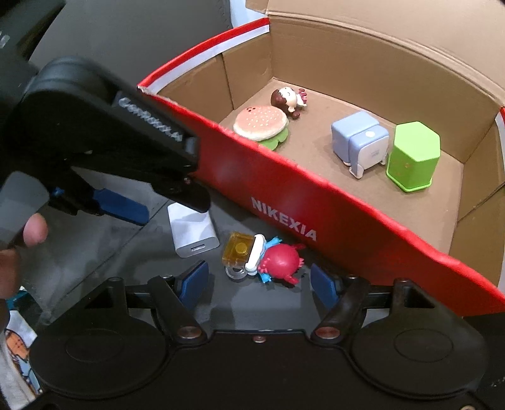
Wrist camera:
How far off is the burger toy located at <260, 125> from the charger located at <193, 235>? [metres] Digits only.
0.127
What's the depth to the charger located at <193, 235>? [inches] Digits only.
7.5
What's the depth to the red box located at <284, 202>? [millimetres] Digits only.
149
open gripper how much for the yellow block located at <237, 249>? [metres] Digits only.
0.020
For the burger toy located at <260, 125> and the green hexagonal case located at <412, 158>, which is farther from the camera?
burger toy
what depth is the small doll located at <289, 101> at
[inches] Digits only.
10.1
